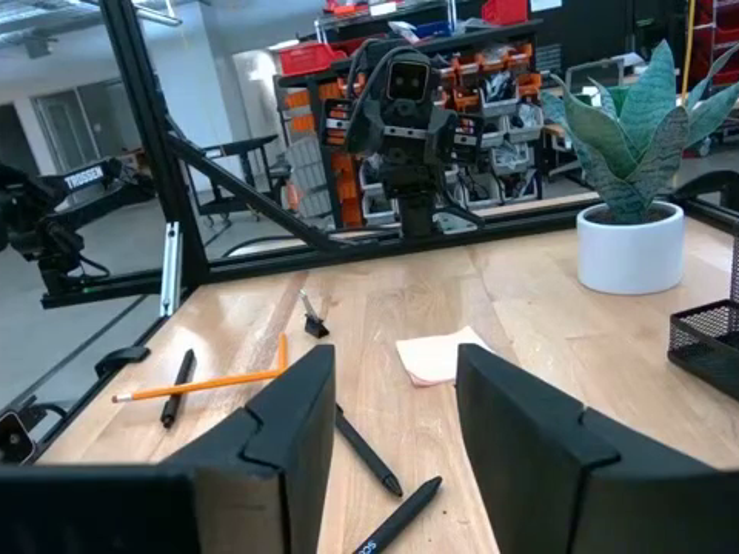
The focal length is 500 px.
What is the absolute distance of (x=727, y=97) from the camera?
0.453 metres

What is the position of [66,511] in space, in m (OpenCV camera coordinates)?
(-0.022, 0.017, 0.034)

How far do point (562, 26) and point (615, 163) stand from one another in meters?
4.398

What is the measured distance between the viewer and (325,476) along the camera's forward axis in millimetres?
89

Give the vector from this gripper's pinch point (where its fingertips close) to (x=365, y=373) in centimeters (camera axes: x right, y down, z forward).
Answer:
(-0.9, 6.9, 34.8)

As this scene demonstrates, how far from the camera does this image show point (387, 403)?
40.6 cm

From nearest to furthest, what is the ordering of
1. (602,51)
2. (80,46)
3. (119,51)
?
(119,51)
(602,51)
(80,46)

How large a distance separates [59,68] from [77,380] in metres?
3.771

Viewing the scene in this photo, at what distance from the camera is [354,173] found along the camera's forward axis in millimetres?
2593

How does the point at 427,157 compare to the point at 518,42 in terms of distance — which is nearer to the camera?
the point at 427,157

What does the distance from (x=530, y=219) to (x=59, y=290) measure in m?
0.763

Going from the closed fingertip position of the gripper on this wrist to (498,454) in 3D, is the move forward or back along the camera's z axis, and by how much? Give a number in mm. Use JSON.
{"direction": "back", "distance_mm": 26}

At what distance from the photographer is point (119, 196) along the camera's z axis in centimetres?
92.1

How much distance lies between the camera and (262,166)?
4841 millimetres

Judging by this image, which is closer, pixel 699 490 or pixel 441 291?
pixel 699 490

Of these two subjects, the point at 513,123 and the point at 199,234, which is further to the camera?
the point at 513,123

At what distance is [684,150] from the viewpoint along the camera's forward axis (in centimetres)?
46.5

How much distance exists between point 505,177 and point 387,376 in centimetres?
201.7

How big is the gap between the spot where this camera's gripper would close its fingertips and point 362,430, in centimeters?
28.8

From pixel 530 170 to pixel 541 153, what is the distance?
99 mm

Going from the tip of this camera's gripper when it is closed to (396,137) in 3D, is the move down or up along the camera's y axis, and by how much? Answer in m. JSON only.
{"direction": "up", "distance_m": 0.178}

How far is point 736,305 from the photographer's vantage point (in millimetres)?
387

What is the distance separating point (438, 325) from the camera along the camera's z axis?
1.712 feet

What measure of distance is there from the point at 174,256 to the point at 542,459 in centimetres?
72.9

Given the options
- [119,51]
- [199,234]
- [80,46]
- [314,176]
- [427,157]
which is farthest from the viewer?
[80,46]

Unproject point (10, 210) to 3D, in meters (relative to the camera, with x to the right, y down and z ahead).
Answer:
(-0.546, -0.102, 0.724)

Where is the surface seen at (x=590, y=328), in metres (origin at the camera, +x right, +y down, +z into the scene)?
(0.202, 0.047, 0.465)
